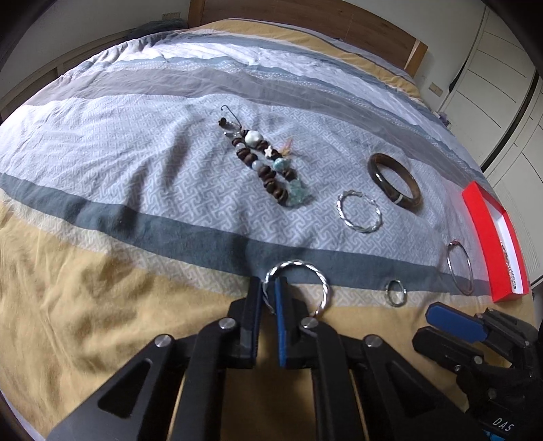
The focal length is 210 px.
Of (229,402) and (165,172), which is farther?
(165,172)

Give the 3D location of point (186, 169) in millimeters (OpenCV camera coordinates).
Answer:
(-60, -42, 138)

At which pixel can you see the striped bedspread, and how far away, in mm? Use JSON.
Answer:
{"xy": [101, 288], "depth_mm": 82}

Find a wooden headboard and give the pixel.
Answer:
[305, 20]

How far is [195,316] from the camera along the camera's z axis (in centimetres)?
9.4

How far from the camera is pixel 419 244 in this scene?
15.1 cm

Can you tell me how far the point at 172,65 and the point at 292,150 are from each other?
37.0 centimetres

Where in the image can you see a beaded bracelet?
[265, 163]

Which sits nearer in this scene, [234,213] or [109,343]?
[109,343]

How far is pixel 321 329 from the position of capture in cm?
7.4

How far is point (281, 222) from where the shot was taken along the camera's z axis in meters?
0.13

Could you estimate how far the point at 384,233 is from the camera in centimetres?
14.6

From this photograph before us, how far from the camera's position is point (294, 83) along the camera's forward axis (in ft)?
1.01

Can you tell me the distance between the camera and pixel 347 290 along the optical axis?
0.12 meters

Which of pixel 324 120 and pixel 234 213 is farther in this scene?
pixel 324 120

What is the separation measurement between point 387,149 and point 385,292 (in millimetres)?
196

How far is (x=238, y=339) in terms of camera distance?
7.5cm

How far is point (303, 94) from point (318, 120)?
9.9cm

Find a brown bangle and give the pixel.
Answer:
(395, 183)

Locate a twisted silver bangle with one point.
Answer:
[319, 275]

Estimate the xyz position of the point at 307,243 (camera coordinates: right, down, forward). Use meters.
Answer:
(0.025, 0.010, 0.129)

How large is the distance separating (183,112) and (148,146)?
61 millimetres

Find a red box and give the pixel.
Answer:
[489,233]
